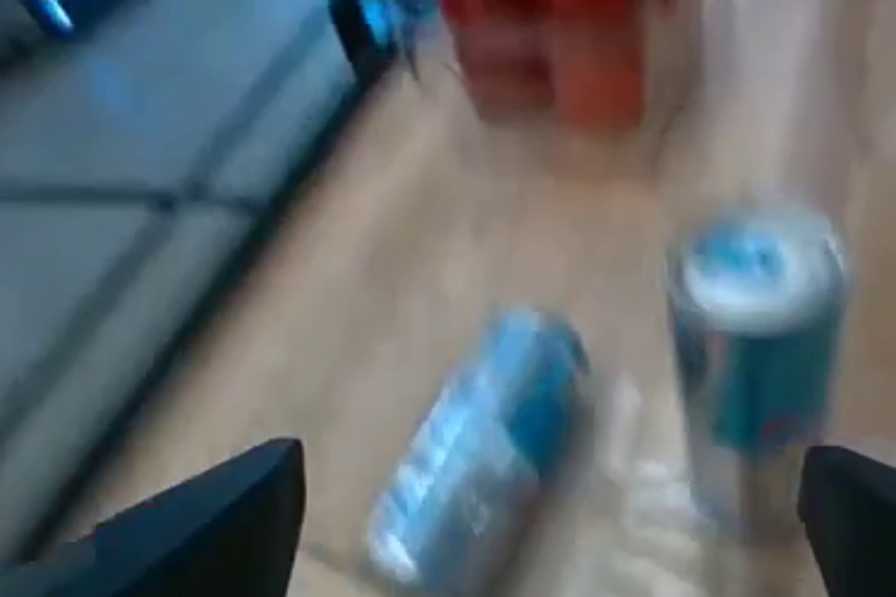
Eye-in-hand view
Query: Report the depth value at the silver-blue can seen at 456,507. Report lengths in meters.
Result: The depth is 0.305 metres.
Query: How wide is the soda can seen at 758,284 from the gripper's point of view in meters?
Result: Somewhere near 0.046 metres.
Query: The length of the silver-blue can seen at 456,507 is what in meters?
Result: About 0.134 metres.
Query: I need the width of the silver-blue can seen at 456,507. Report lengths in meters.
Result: I'd estimate 0.063 metres.
